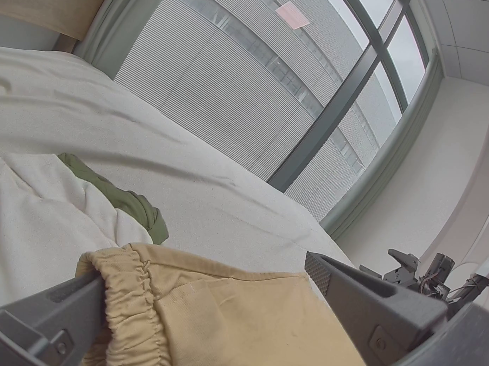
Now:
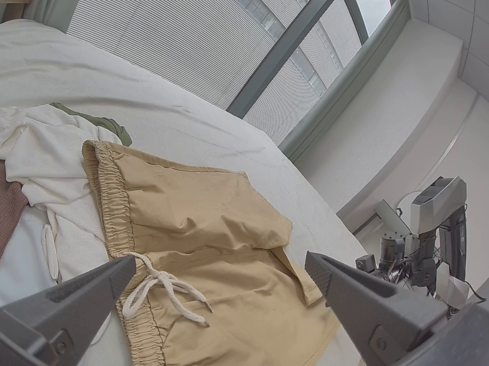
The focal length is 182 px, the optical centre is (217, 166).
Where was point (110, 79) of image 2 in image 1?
[150, 136]
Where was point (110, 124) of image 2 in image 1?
[139, 206]
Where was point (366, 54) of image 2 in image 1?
[406, 124]
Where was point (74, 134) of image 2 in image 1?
[66, 228]
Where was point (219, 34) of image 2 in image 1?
[265, 104]
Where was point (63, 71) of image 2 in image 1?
[96, 115]
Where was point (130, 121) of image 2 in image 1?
[168, 197]
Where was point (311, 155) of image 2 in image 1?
[352, 235]
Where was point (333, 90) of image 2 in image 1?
[375, 164]
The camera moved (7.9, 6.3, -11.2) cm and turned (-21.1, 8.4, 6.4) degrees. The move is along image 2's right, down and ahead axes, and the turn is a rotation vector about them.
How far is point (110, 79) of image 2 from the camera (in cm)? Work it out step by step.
In image 1: (150, 136)
Lens distortion: too large to triangulate
Depth by eye ≈ 53.0 cm
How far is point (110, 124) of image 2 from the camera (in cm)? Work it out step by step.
In image 1: (139, 206)
Lens distortion: too large to triangulate
Depth by eye ≈ 30.2 cm
